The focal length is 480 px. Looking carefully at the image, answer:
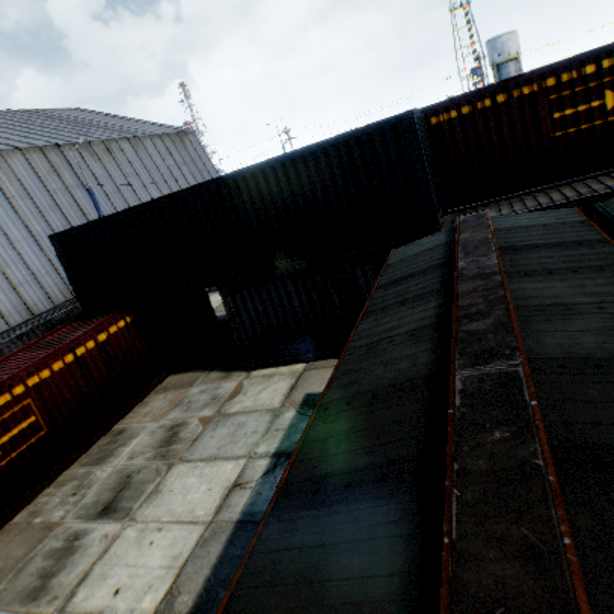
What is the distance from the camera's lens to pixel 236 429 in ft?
40.1

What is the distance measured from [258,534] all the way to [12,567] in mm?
9278

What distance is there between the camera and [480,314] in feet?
15.2

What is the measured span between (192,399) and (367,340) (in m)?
10.4

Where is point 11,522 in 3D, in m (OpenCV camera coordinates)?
(-7.01, 5.11, 11.30)

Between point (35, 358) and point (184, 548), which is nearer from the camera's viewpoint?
point (184, 548)

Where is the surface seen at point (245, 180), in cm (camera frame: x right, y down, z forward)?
(-171, -348, 1316)

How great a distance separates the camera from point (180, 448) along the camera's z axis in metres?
12.2

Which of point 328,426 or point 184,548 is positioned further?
point 184,548

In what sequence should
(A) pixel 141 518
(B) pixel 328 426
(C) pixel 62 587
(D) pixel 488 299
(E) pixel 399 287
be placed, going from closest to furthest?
(B) pixel 328 426 → (D) pixel 488 299 → (E) pixel 399 287 → (C) pixel 62 587 → (A) pixel 141 518

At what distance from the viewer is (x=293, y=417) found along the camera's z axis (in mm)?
11926

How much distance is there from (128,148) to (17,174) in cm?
1102

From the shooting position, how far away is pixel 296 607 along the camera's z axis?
2577 mm

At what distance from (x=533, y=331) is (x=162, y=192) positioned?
121 ft

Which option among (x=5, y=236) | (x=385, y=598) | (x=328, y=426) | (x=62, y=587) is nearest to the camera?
(x=385, y=598)

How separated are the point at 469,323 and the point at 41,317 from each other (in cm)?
2106

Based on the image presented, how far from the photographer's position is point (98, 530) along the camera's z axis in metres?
9.97

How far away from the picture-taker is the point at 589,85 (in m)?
12.3

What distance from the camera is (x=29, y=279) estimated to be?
24985mm

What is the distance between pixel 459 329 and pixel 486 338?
0.36 meters

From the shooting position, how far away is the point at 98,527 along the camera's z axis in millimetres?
10071

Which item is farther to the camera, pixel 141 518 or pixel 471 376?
pixel 141 518

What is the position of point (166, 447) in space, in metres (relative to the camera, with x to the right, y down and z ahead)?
(-3.64, 3.63, 12.46)
